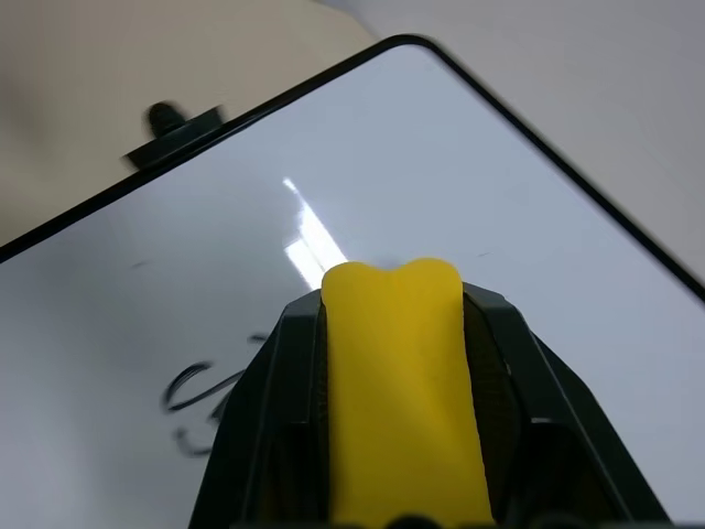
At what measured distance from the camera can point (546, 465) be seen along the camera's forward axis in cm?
6.3

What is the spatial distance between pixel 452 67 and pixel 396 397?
10.7cm

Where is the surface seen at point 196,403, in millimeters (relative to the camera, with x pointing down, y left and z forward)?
(33, 36, 103)

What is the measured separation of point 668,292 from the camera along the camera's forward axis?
0.109m

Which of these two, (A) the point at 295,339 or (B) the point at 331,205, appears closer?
(A) the point at 295,339

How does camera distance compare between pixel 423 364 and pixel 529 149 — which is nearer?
pixel 423 364

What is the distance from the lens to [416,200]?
12.2 cm

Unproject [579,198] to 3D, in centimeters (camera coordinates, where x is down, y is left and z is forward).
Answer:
(-1.8, -6.5, 12.1)

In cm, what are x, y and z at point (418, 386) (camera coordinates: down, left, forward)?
(2.2, -1.3, 8.0)

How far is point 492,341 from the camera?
7.4cm

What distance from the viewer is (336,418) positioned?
0.077 m

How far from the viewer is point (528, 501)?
0.220ft

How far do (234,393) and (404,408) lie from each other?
0.099ft

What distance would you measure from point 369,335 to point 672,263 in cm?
8.6

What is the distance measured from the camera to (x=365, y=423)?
0.251 feet

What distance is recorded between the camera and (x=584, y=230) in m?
0.116

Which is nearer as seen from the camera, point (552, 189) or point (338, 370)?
point (338, 370)

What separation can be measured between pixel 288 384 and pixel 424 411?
0.026 meters

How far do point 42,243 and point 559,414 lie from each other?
126 millimetres

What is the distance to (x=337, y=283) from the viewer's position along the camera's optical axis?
0.093 m
